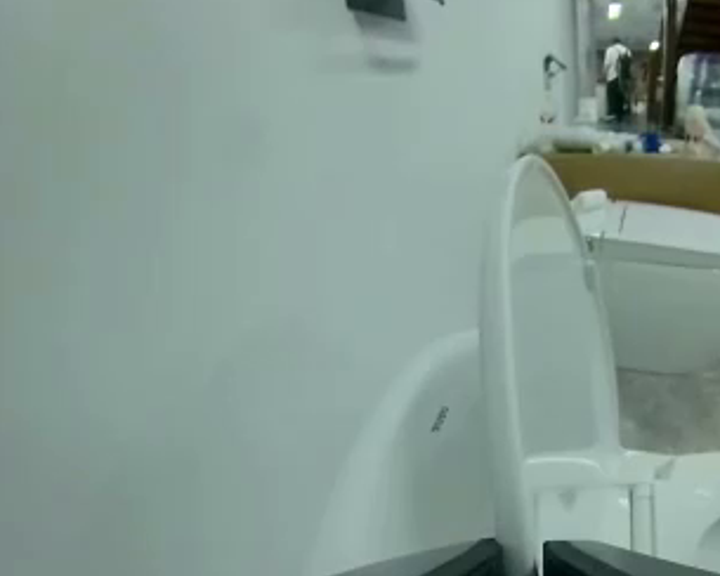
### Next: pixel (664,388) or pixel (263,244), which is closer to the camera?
pixel (263,244)

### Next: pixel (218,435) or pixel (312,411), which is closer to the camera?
pixel (218,435)

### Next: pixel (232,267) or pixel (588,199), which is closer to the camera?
pixel (232,267)

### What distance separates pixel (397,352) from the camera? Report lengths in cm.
about 60.8 centimetres

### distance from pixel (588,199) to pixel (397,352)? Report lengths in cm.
about 82.5 centimetres

